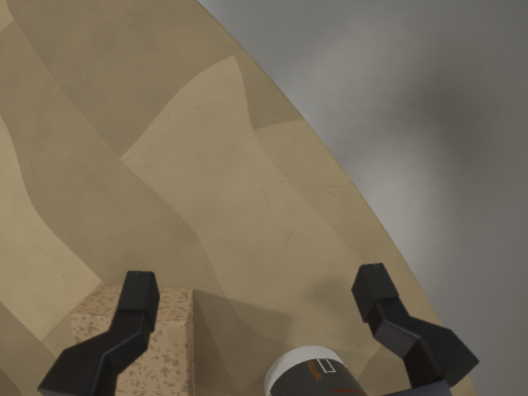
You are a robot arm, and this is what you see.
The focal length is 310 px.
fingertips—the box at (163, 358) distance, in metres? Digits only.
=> 0.056
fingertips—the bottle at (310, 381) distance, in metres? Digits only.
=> 0.075
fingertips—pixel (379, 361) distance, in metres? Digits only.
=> 0.136
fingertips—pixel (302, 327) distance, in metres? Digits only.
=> 0.087
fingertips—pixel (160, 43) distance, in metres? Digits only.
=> 0.131
